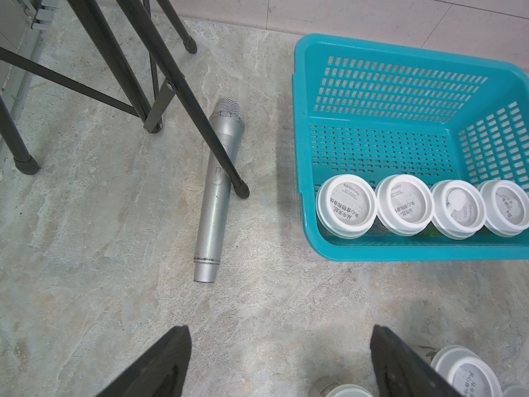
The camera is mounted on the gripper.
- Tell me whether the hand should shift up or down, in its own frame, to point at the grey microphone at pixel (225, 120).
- Up.
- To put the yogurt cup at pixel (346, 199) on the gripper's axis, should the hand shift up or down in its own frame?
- Down.
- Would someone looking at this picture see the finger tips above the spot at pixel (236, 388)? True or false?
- True.
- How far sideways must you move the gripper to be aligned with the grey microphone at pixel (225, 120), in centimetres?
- 8 centimetres left.
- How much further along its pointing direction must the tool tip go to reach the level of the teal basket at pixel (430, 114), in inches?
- About 14 inches.
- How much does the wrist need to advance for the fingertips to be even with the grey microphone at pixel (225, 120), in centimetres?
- About 25 centimetres.
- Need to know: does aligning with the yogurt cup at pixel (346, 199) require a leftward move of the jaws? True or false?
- False.
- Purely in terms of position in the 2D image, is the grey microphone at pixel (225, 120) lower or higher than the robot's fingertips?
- Higher.
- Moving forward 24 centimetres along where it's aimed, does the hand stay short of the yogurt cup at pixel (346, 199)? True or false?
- False.
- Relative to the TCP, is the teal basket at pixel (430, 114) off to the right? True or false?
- True.
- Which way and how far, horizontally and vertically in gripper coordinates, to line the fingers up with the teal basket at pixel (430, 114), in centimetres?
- 25 centimetres right, 5 centimetres up.
